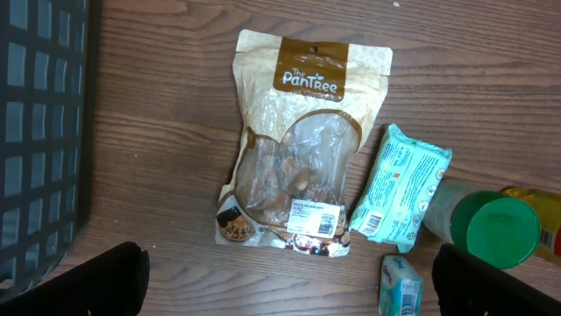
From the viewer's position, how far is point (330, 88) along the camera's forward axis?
27.6cm

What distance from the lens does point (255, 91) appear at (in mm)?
271

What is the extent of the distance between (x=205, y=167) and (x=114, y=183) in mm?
102

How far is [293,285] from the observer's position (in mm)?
334

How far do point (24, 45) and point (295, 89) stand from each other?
20.1 centimetres

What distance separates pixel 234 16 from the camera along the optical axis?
292 millimetres

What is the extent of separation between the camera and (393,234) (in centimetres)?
30.5

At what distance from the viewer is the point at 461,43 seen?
30.4 centimetres

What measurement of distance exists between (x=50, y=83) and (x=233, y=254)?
0.23 m

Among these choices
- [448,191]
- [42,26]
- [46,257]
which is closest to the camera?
[42,26]

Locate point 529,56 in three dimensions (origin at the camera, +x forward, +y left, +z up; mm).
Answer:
(308, -271, 112)

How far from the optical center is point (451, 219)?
26.4 centimetres

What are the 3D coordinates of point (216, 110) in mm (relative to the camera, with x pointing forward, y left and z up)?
(304, 69, 52)

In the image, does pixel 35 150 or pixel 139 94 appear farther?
pixel 139 94

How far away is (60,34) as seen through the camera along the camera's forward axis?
21.6cm

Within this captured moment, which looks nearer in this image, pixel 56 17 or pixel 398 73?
pixel 56 17

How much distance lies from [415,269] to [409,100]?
0.20m

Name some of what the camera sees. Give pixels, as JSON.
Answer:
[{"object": "clear-windowed snack pouch", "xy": [297, 150]}]
